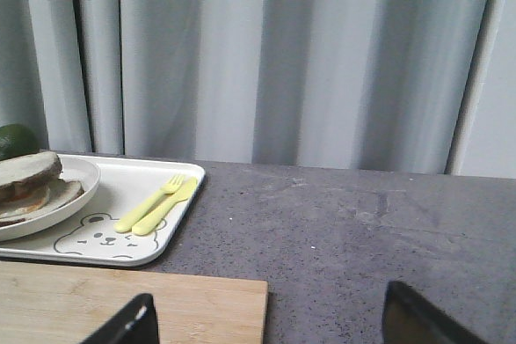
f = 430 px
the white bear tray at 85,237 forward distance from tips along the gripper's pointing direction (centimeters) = 36
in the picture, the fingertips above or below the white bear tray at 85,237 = below
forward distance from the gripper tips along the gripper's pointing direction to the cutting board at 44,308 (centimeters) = 22
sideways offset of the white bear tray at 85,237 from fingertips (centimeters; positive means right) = -21
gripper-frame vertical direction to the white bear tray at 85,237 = down
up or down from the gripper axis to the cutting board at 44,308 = down
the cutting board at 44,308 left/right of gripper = left
